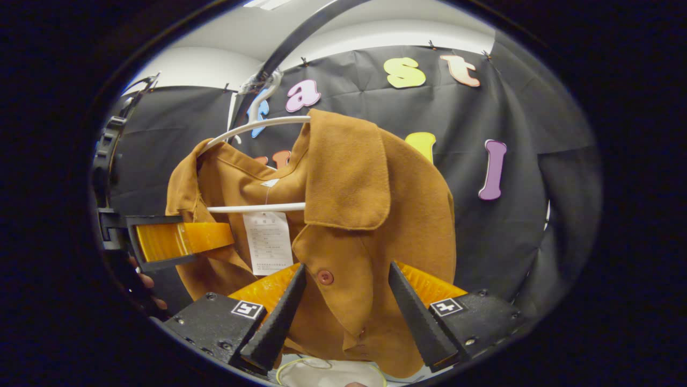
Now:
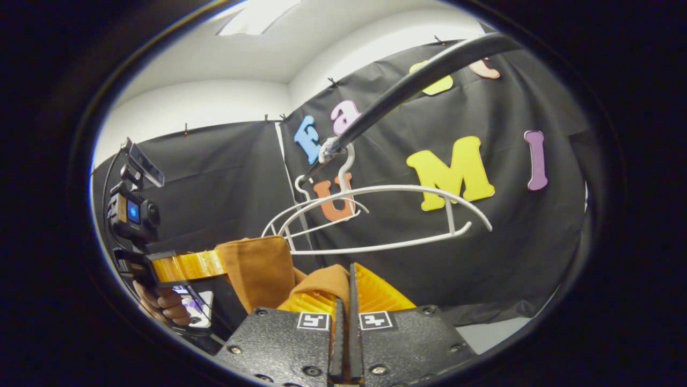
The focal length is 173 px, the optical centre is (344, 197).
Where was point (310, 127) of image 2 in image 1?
[264, 100]
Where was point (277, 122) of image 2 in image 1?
[234, 93]
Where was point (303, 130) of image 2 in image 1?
[256, 103]
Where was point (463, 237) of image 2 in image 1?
hidden
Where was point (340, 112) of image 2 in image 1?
[299, 89]
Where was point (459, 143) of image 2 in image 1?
[412, 137]
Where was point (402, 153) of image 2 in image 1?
hidden
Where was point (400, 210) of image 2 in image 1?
hidden
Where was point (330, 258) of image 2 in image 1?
hidden
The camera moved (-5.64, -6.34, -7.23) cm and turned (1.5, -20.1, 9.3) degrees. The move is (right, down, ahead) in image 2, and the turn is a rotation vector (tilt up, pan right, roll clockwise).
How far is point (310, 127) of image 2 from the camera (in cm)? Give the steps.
Same point in image 1: (264, 100)
Lens distortion: too large to triangulate
Estimated depth ≈ 105.2 cm
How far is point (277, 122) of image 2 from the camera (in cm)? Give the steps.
Same point in image 1: (234, 93)
Lens distortion: too large to triangulate
Estimated depth ≈ 129.6 cm
